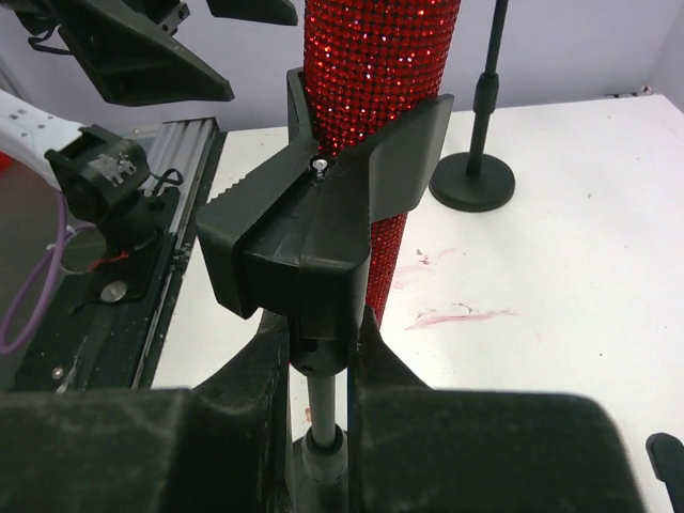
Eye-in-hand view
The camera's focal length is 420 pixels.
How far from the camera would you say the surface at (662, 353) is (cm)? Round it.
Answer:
About 38 centimeters
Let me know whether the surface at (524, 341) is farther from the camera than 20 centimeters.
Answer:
Yes
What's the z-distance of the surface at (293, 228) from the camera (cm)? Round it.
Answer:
About 9 centimeters
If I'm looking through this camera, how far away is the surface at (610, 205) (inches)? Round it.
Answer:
About 20 inches
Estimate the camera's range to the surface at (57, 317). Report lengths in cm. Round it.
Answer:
About 47 centimeters
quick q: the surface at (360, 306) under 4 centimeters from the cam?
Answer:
No
